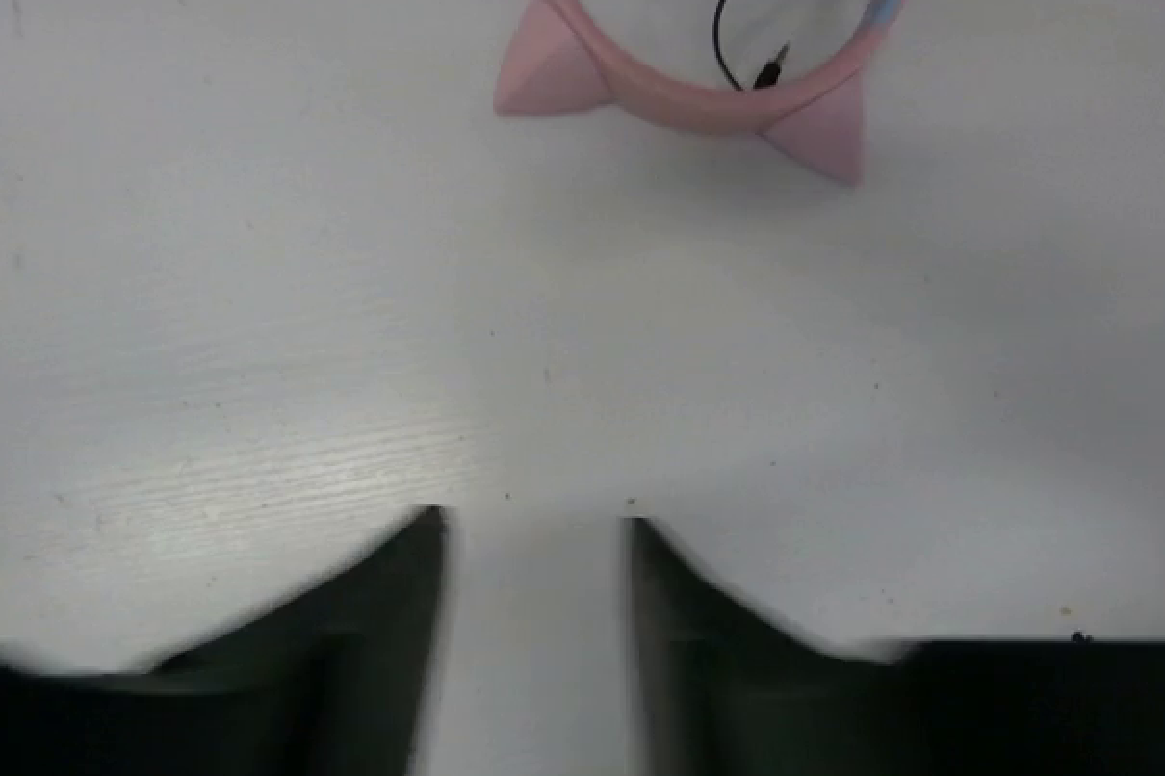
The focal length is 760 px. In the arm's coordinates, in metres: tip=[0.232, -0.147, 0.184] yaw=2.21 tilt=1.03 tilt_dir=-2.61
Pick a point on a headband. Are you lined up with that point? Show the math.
Headband: at (678, 99)
Where the gripper would land, going straight down: (481, 536)
Gap right in the picture: about 0.077 m
Gap up in the picture: about 0.183 m
Picture right, in the arm's axes = (cos(yaw), sin(yaw)) = (cos(2.21), sin(2.21)) = (-0.597, 0.803)
Picture up, in the arm's axes = (-sin(yaw), cos(yaw)) = (-0.803, -0.597)
Move = gap right * picture right + gap up * picture up = 0.077 * (-0.597, 0.803) + 0.183 * (-0.803, -0.597) = (-0.193, -0.047) m
New position = tip + move = (0.232, -0.147) + (-0.193, -0.047) = (0.039, -0.194) m
Distance to move = sqrt((-0.193)^2 + (-0.047)^2) = 0.199 m
Lined up (within 0.02 m)? 0.199 >= 0.02, so no
